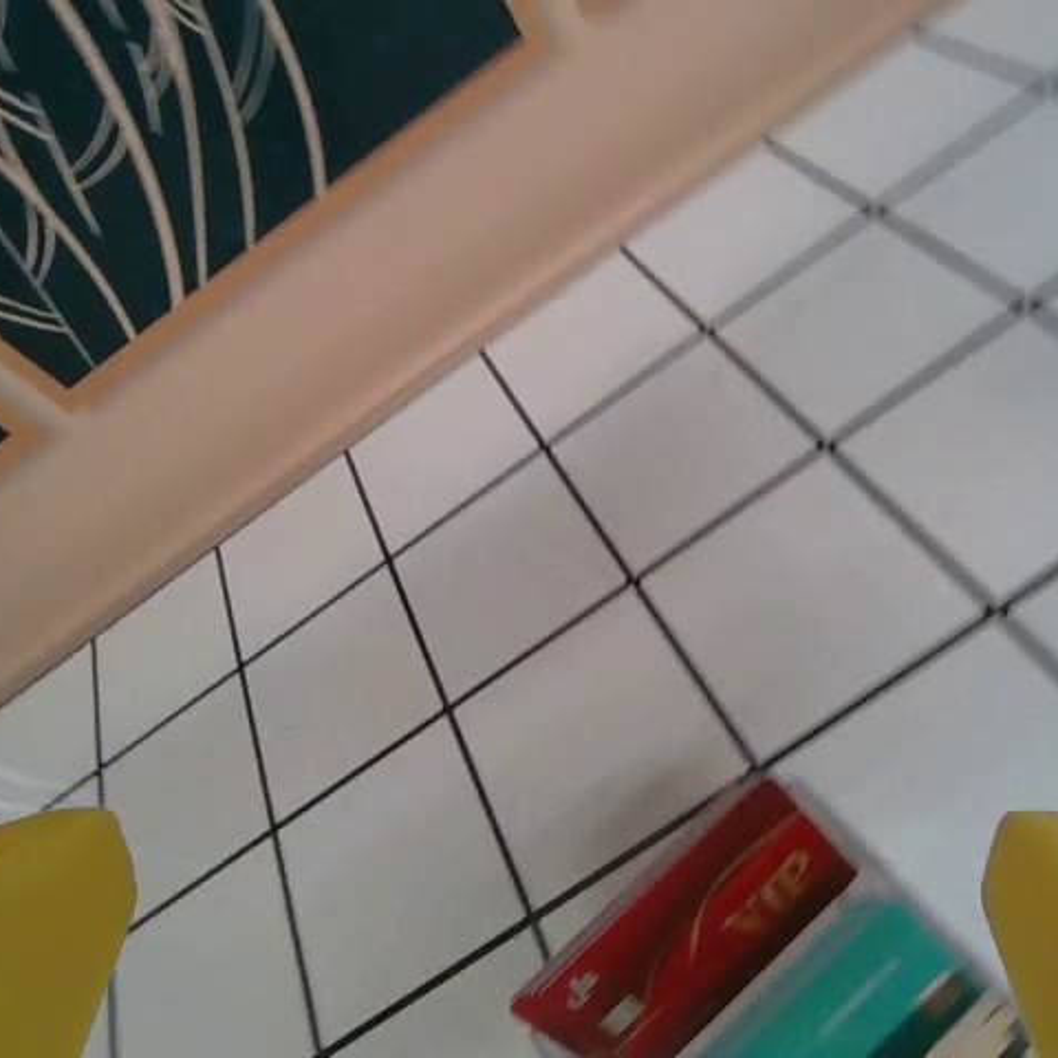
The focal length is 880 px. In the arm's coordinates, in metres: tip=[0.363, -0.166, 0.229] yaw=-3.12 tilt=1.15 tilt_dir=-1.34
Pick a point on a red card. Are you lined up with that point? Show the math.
Red card: pixel (693, 926)
Going straight down, the gripper lands at: (828, 1036)
Offset right in the picture ~ -0.029 m
Offset up in the picture ~ 0.027 m
Picture right, in the arm's axes = (cos(yaw), sin(yaw)) = (cos(-3.12), sin(-3.12)) = (-1.000, -0.022)
Picture up, in the arm's axes = (-sin(yaw), cos(yaw)) = (0.022, -1.000)
Move = offset right * picture right + offset up * picture up = -0.029 * (-1.000, -0.022) + 0.027 * (0.022, -1.000) = (0.030, -0.026) m
Target = tip + move = (0.363, -0.166) + (0.030, -0.026) = (0.393, -0.192) m
Distance to move = sqrt(0.030**2 + (-0.026)**2) = 0.040 m
Lined up (within 0.02 m)? 0.040 >= 0.02, so no
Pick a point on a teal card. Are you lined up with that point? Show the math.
Teal card: pixel (858, 981)
Going straight down, the gripper lands at: (828, 1036)
Offset right in the picture ~ 0.010 m
Offset up in the picture ~ 0.011 m
Picture right, in the arm's axes = (cos(yaw), sin(yaw)) = (cos(-3.12), sin(-3.12)) = (-1.000, -0.022)
Picture up, in the arm's axes = (-sin(yaw), cos(yaw)) = (0.022, -1.000)
Move = offset right * picture right + offset up * picture up = 0.010 * (-1.000, -0.022) + 0.011 * (0.022, -1.000) = (-0.010, -0.011) m
Target = tip + move = (0.363, -0.166) + (-0.010, -0.011) = (0.353, -0.177) m
Distance to move = sqrt((-0.010)**2 + (-0.011)**2) = 0.015 m
Lined up (within 0.02 m)? 0.015 < 0.02, so yes
